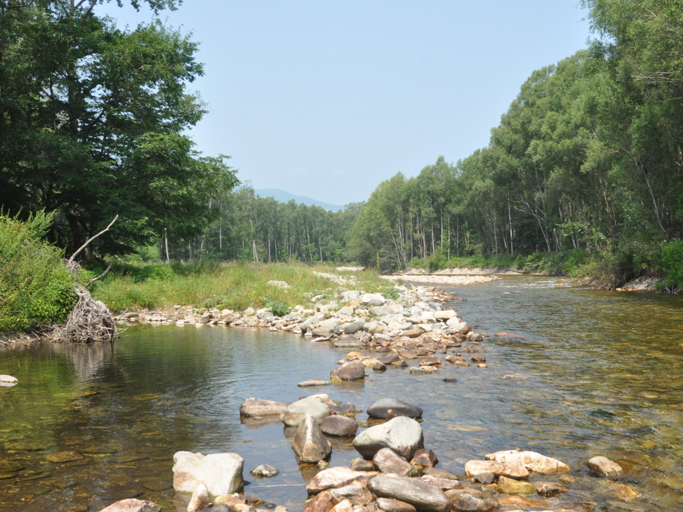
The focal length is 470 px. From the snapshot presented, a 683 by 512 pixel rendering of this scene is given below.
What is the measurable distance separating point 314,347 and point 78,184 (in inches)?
571

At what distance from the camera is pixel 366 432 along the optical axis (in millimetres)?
4229

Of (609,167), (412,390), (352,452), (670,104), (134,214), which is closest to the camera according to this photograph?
(352,452)

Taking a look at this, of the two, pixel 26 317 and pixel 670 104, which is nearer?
pixel 26 317

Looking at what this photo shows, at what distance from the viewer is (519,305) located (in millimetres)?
16569

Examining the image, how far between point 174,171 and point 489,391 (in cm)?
1908

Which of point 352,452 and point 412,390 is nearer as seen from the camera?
point 352,452

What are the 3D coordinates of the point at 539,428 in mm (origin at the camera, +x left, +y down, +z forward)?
(-1991, 1738, 4633)

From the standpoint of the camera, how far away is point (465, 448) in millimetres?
4221

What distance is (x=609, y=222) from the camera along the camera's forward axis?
32391 millimetres

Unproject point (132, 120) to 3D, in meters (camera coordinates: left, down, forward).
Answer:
(9.50, -6.18, 21.59)

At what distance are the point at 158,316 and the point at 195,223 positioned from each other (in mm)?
9106

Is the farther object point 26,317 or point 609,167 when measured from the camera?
point 609,167

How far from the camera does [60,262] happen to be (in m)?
11.1

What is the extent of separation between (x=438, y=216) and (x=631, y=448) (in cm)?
6611

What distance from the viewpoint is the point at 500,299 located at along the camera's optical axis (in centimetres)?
1894

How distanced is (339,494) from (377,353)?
5691 millimetres

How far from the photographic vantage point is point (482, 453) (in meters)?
4.07

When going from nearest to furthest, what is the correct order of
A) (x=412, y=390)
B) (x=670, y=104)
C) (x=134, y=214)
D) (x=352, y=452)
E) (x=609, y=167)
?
(x=352, y=452) < (x=412, y=390) < (x=670, y=104) < (x=134, y=214) < (x=609, y=167)

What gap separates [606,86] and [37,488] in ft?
83.2

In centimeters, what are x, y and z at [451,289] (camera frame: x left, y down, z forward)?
(-629, 191, 2636)

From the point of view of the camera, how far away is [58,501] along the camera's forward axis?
10.9ft

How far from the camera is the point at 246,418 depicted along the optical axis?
5282mm
